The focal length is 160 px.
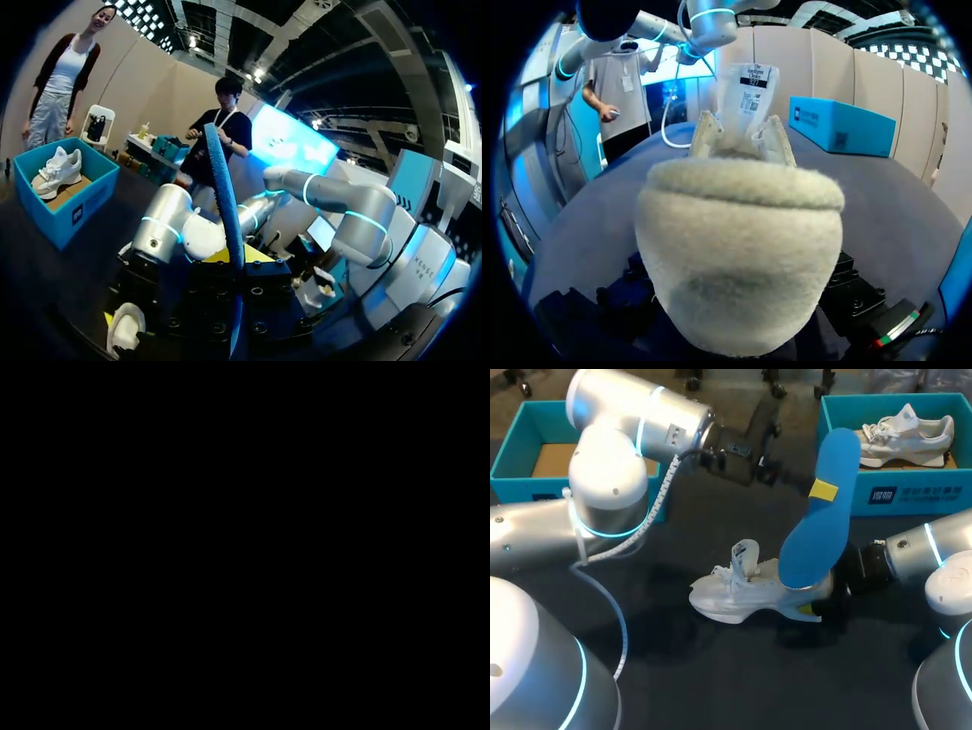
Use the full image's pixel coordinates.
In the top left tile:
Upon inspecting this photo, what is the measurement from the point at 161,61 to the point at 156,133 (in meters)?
1.15

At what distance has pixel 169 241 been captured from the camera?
30.0 cm

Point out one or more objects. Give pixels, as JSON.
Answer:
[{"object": "insole", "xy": [222, 195]}]

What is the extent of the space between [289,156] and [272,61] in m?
4.39

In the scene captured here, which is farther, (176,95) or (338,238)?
(176,95)

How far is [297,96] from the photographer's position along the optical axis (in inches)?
198.28

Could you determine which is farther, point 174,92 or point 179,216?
point 174,92

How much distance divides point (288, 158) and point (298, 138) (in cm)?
25.9

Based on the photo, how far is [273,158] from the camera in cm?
175.1

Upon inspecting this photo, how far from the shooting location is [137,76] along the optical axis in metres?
1.51

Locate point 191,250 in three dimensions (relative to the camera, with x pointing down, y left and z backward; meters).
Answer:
(0.150, 0.109, -0.324)

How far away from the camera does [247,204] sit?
53.7 centimetres

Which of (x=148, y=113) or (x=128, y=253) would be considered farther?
(x=148, y=113)

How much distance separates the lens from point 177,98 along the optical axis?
193.8 cm

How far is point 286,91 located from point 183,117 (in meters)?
4.56

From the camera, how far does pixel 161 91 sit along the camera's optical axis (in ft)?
6.21

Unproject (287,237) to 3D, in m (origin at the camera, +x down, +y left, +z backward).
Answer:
(0.884, -0.792, -2.470)

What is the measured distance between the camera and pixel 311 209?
2.35 meters
